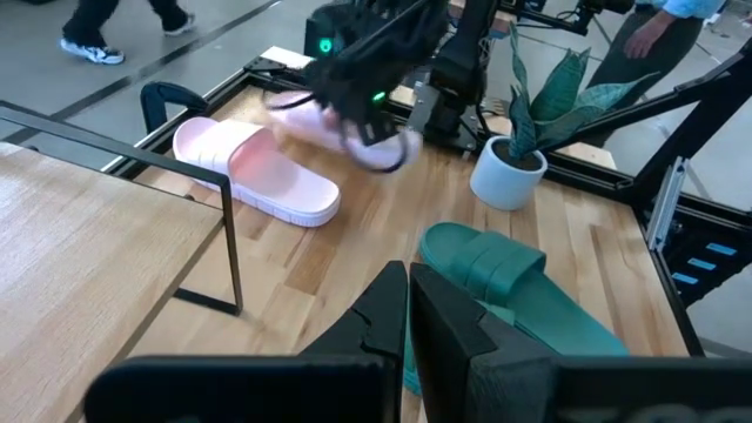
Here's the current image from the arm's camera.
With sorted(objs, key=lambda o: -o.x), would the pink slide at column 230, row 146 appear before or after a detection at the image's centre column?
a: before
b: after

b: after

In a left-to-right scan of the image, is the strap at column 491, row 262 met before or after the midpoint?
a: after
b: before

a: after

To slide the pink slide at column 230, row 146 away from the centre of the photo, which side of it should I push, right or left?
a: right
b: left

a: right

